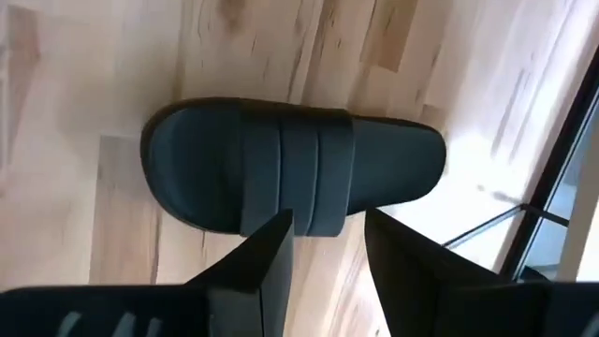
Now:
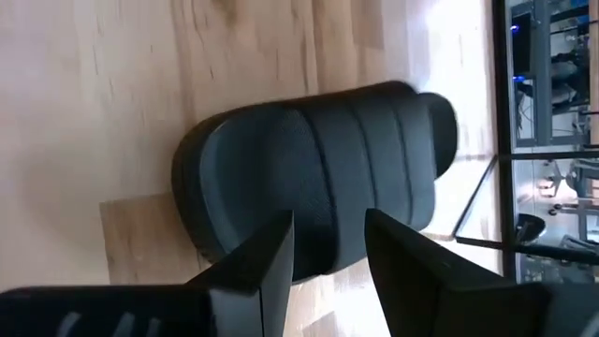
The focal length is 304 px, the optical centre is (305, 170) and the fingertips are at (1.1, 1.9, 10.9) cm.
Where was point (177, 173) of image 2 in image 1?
[143, 137]
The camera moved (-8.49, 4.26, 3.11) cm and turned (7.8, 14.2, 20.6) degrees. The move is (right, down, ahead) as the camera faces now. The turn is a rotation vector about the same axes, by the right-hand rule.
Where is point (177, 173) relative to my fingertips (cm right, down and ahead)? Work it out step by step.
Match in image 1: (143, 137)
Lens distortion: small
Without the rotation = (143, 137) rotated by (-7.8, -14.2, -20.6) degrees = (35, 262)
Shift in x = 35 - 177 = -142 px
Pixels from centre = 35 - 305 = -270 px
Depth = (focal length * move right - pixels from centre * move ahead) / shift = (304 * (-8.49) - (-270) * 3.11) / (-142) = (-2580.96 - (-839.7)) / (-142) = -1741.26 / (-142) = 12.3 cm
Right of the camera = (x - centre x) * depth / focal length = (177 - 305) * 12.3 / 304 = -5.2 cm
Down from the camera = (y - centre y) * depth / focal length = (173 - 170) * 12.3 / 304 = 0.1 cm
From the fingertips = (right, down, depth) - fingertips = (-5.2, 0.1, 12.3) - (1.1, 1.9, 10.9) = (-6.3, -1.8, 1.4) cm
Would closing now pinch that exact spot? no
